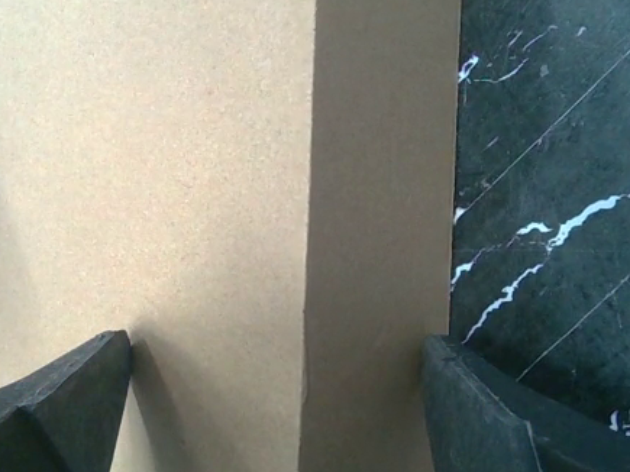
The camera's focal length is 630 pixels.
Looking at this photo, what's the depth of pixel <598, 187>? Reply in plain English.
About 14 centimeters.
Estimate the true distance between pixel <78, 426> and pixel <627, 41>. Reply in plain English.
The distance is about 14 centimeters.
Tell me the distance from the viewpoint to pixel <89, 245>. Reply in plain English.
Close to 16 centimeters.
Tell me the distance from the viewpoint to pixel <13, 368>. Reply in plain English.
Looks like 18 centimeters.
What depth would a depth sensor at the camera report for pixel <102, 217>? Reply in plain English.
The camera is 16 centimeters from pixel <102, 217>.
Guess how far pixel <78, 426> is from the lens. Reply in plain English.
Looks like 11 centimeters.
I'd like to know the distance between pixel <13, 368> and pixel <271, 264>. Reply in plain English.
Roughly 11 centimeters in a straight line.
